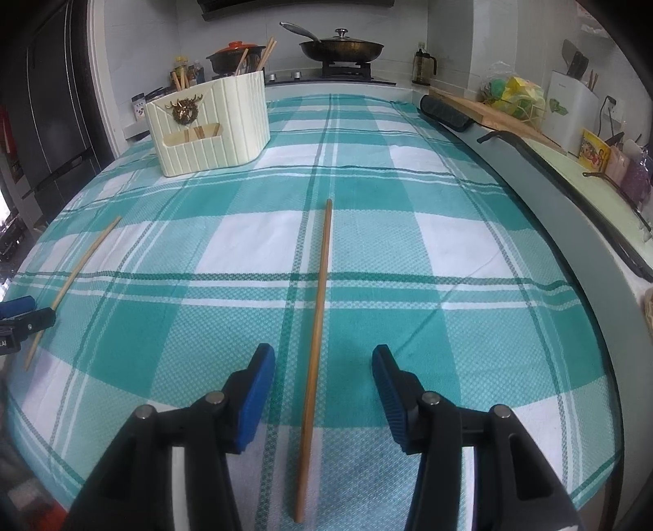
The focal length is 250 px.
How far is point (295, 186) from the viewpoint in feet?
0.798

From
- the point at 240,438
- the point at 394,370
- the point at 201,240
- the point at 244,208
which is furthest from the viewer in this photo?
the point at 244,208

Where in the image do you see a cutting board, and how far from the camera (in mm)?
(502, 119), 281 mm

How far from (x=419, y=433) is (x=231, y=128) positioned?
0.331m

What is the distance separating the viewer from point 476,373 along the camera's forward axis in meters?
0.115

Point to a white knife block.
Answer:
(571, 110)

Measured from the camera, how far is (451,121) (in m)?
0.349

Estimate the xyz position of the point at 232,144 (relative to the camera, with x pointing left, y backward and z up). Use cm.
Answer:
(11.3, -26.7, 17.4)

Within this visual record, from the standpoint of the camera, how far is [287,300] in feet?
0.505

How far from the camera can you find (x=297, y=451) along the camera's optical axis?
0.097 m

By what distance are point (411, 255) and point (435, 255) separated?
0.020 m

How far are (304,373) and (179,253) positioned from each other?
145 millimetres

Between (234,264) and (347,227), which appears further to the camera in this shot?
(347,227)

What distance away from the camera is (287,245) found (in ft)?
0.610

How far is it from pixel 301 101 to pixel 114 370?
0.716m

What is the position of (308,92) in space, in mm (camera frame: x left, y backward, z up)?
(38, -566, 545)

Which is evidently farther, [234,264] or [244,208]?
[244,208]

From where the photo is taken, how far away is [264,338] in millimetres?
137

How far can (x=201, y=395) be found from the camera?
0.114m
